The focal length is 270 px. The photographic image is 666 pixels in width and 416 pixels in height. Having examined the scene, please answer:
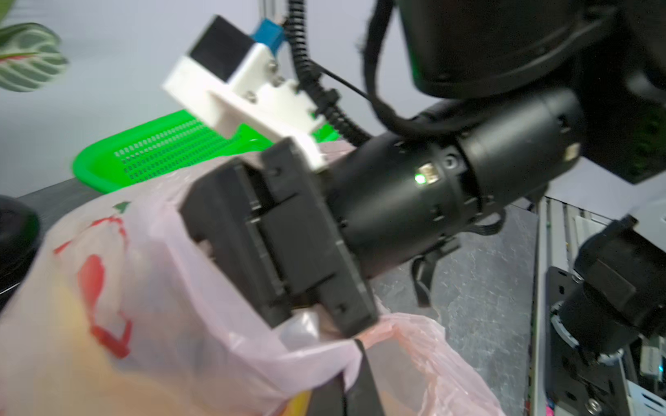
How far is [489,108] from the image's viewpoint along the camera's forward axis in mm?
92

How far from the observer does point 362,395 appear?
0.07 m

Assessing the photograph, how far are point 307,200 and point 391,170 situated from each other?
31mm

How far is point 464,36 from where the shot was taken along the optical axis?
0.07 m

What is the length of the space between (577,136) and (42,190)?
659 millimetres

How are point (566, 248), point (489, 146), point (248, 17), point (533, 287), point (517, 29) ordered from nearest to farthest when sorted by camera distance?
point (517, 29), point (489, 146), point (533, 287), point (566, 248), point (248, 17)

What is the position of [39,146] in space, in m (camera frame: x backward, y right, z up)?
(-0.463, -0.490, 0.097)

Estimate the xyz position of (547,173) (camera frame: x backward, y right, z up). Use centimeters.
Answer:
(-9.4, 7.4, 1.1)

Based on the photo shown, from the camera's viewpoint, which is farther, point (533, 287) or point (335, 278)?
point (533, 287)

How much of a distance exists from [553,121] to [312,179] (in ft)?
0.27

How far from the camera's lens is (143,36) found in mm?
518

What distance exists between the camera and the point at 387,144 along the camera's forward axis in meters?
0.10

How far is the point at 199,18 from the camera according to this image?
0.59 metres

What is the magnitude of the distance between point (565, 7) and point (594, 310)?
1.082ft

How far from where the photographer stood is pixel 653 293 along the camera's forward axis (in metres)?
0.23

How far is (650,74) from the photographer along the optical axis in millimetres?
75

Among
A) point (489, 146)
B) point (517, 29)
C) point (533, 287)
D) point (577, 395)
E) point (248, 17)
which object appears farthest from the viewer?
point (248, 17)

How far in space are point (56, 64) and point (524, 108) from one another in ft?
1.15

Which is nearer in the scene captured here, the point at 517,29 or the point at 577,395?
the point at 517,29

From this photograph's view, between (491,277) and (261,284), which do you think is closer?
(261,284)

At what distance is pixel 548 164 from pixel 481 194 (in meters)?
0.02

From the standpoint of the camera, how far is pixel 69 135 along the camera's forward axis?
1.609ft

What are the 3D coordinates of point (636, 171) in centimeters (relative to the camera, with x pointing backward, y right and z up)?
(-8.8, 9.9, 1.1)
